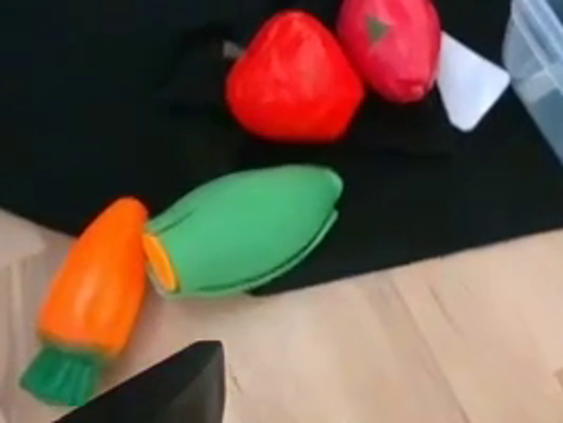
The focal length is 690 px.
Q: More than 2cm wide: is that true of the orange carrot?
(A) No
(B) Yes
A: B
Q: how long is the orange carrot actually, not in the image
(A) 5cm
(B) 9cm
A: B
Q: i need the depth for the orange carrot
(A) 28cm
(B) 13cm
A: A
